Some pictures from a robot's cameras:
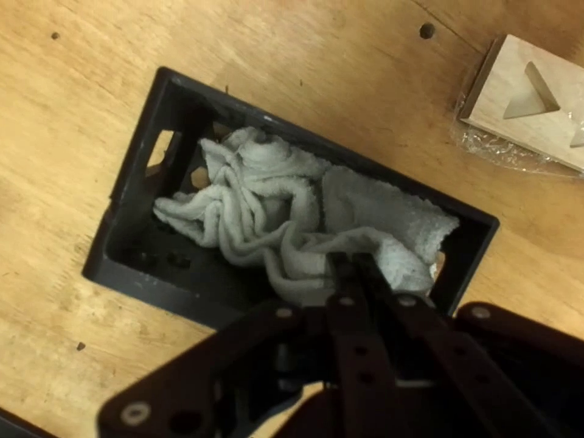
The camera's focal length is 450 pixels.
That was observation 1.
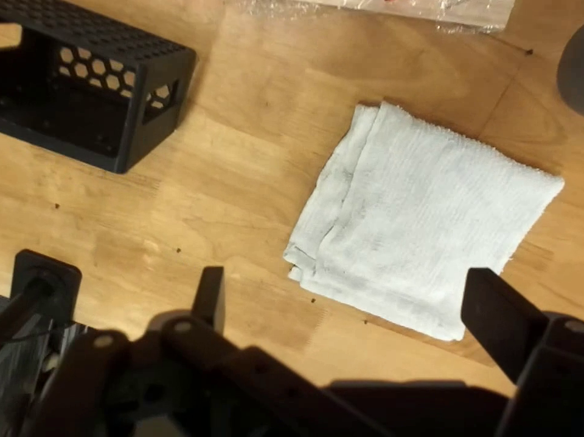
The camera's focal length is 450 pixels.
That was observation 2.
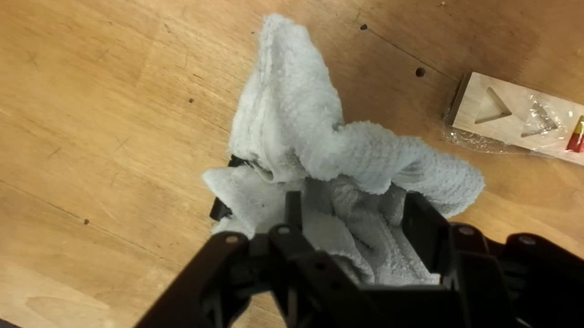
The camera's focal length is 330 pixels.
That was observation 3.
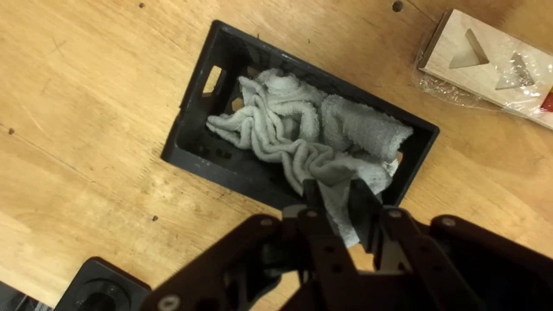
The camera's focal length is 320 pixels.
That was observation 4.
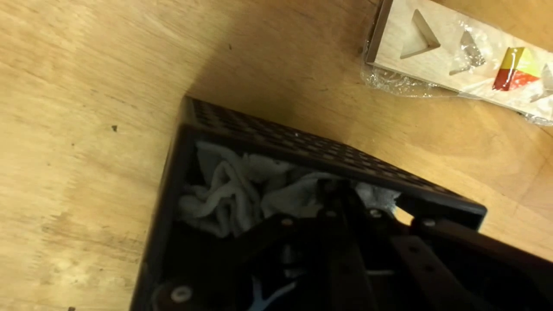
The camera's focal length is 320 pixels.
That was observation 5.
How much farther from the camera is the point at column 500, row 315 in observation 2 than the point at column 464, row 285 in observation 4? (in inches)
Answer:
2.4 inches
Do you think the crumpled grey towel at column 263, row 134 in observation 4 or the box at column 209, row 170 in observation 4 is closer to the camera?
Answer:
The box
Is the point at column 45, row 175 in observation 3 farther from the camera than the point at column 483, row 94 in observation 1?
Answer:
Yes
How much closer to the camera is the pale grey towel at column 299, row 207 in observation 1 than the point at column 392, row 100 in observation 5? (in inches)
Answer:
1.9 inches
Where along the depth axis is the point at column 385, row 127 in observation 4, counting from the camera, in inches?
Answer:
7.2 inches
